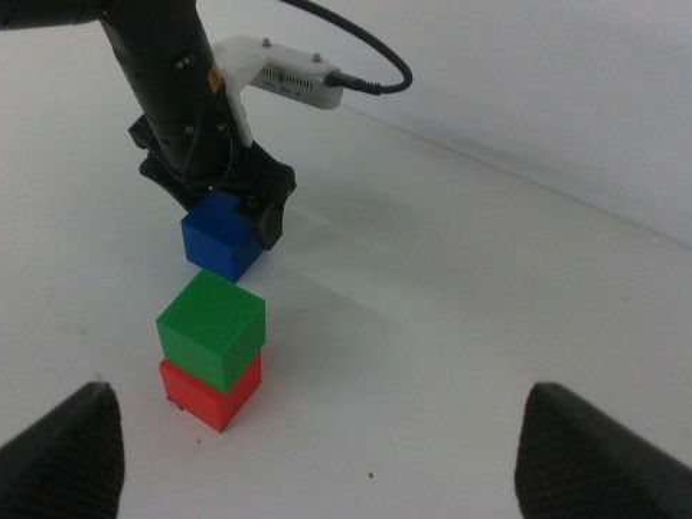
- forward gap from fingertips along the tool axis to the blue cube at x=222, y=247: 37.7 cm
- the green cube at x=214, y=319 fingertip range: 28.7 cm
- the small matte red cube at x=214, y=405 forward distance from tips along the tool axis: 27.4 cm
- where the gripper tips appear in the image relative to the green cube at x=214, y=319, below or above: below
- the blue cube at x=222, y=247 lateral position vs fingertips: left by 5.5 cm
